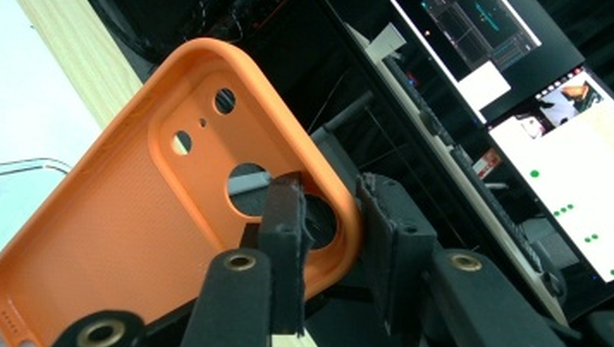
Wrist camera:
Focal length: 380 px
what is distance of the spot at (236, 26) to the camera
(in m) Round it. Tell me briefly.
Roughly 1.8 m.
I'm wondering how far the spot at (425, 23) is from the spot at (582, 294). (in m) Round it. Tell me briefly.
Around 1.1 m.
From where this photo was taken, how far away is the spot at (341, 11), in m? Round it. Tell me briefly.
Estimated at 1.5 m.
